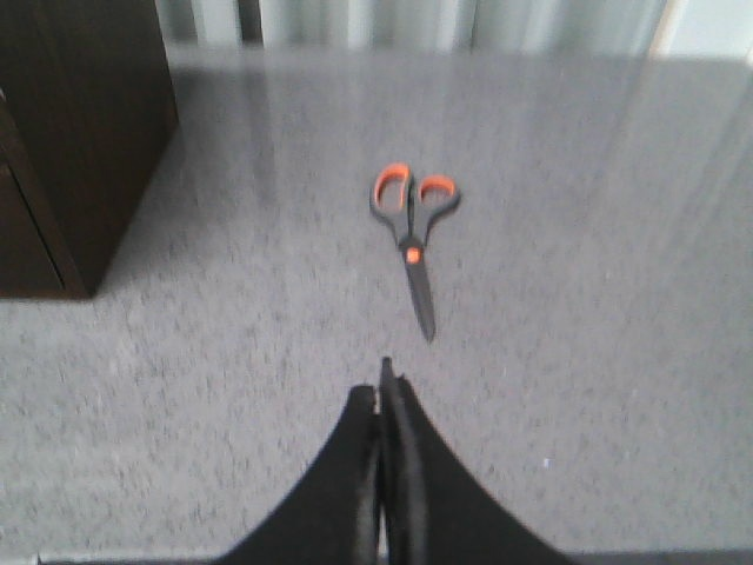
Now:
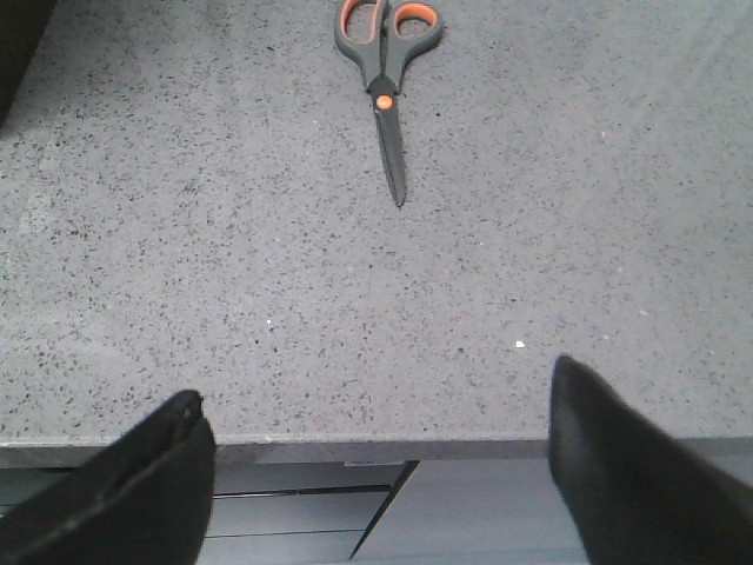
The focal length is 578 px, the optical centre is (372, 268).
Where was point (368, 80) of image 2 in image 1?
[399, 239]
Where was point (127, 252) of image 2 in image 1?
[197, 387]
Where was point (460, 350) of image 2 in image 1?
[491, 468]
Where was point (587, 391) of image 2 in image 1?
on the gripper
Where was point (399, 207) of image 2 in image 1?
[429, 342]
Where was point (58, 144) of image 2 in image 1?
[143, 300]
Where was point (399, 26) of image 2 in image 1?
[423, 195]
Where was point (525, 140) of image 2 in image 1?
[537, 282]
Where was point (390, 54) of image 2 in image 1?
[416, 218]
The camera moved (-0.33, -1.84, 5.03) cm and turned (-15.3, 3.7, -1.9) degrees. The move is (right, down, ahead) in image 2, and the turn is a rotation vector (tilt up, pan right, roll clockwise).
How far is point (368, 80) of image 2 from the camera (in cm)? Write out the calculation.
Same point in image 1: (399, 239)
Lens distortion: small
Corrected for the turn = (399, 239) rotated by (15.3, -3.7, 1.9) degrees = (366, 79)
Shift in x = 366 - 368 = -2 px, too small to triangulate
Estimated depth: about 39.0 cm
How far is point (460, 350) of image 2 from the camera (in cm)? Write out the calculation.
Same point in image 1: (491, 468)
Lens distortion: small
Corrected for the turn = (491, 468) rotated by (15.3, -3.7, 1.9) degrees = (443, 308)
Shift in y = 308 - 350 = -42 px
Pixels from centre = 308 - 268 = 40 px
Depth = (focal length * move down - pixels from centre * move ahead) / shift = (578 * (-1.84) - 40 * 5.03) / (-42) = (-1063.52 - 201.2) / (-42) = -1264.72 / (-42) = 30.1 cm
